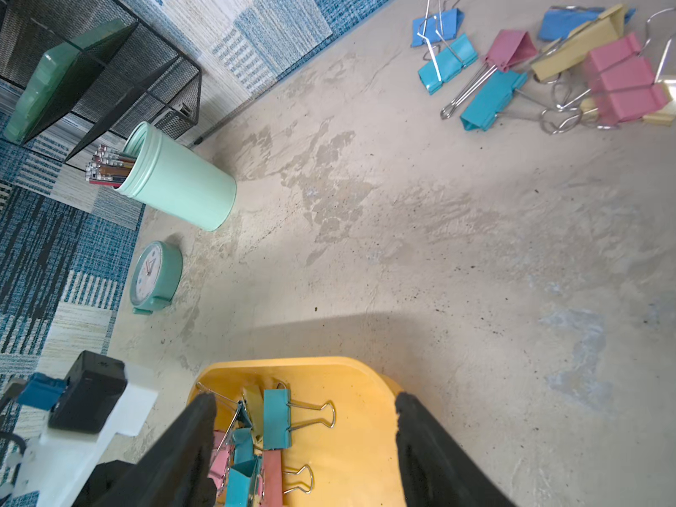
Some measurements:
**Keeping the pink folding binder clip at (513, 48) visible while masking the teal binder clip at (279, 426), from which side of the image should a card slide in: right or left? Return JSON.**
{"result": "left"}

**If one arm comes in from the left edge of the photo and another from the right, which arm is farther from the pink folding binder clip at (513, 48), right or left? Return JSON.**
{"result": "left"}

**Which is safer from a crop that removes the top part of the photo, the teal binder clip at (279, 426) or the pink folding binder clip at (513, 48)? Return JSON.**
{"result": "the teal binder clip"}

